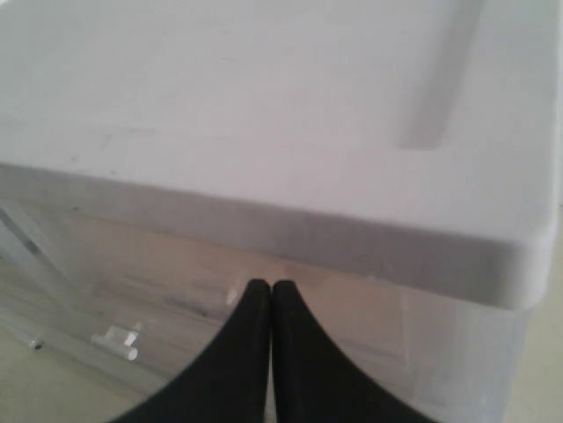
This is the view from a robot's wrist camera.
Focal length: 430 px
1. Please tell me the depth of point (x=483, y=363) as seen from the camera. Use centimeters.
11.5 centimeters
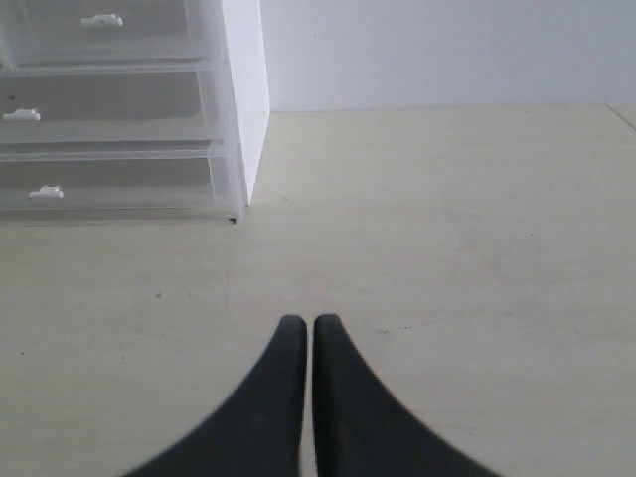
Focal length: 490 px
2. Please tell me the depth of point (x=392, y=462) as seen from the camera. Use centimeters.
6.1 centimeters
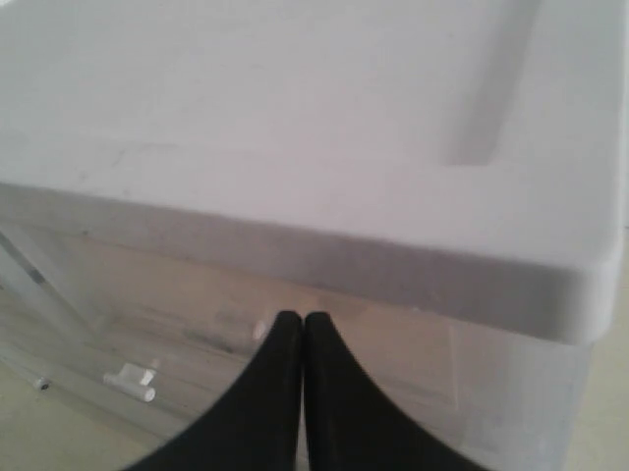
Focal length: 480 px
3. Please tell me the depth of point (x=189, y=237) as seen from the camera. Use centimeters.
10.6 centimeters
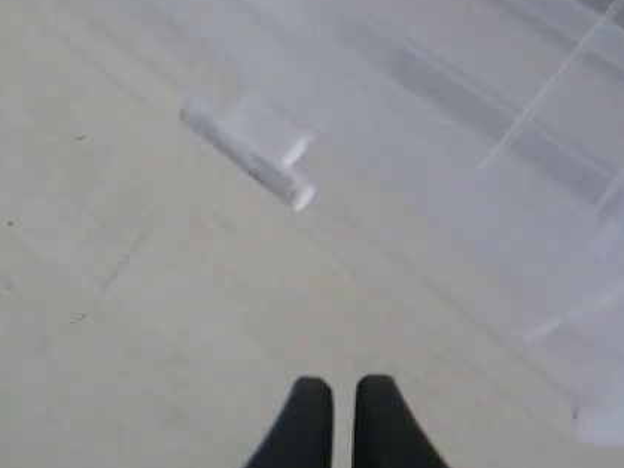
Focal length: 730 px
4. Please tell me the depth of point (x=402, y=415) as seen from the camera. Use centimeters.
10.3 centimeters
